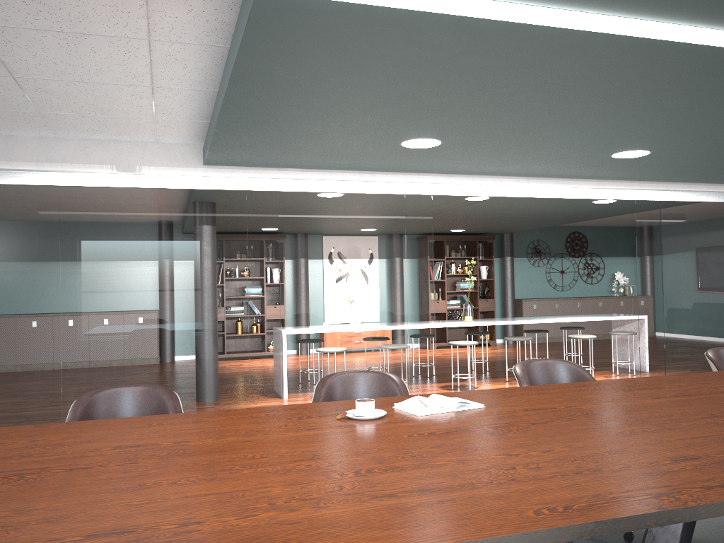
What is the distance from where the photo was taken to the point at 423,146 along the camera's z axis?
12.9 feet

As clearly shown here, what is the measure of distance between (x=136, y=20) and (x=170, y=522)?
1.94 m

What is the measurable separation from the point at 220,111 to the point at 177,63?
1.04 feet

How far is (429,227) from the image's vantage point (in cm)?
513

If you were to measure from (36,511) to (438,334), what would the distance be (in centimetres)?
1023

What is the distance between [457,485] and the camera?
140 centimetres

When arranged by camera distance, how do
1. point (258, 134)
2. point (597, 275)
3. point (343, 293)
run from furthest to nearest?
1. point (597, 275)
2. point (343, 293)
3. point (258, 134)

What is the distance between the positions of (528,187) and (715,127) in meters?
1.84

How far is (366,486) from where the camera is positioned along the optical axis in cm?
141

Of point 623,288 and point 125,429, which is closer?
point 125,429

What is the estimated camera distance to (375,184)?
4971 mm

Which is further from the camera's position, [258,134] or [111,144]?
[111,144]

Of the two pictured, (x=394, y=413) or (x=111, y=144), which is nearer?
(x=394, y=413)

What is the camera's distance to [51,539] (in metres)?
1.14

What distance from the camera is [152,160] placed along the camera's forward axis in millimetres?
4402

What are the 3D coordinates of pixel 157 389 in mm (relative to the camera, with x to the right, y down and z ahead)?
(-839, 485, 2569)

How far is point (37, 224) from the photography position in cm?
426

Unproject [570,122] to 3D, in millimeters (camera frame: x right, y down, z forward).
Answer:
(1155, -826, 3479)

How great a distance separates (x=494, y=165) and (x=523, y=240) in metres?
7.62

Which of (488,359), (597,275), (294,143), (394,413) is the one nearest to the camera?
(394,413)

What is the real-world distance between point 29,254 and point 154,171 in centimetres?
100

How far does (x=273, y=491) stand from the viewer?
4.54ft

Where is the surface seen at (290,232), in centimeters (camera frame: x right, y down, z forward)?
(-55, -30, 477)
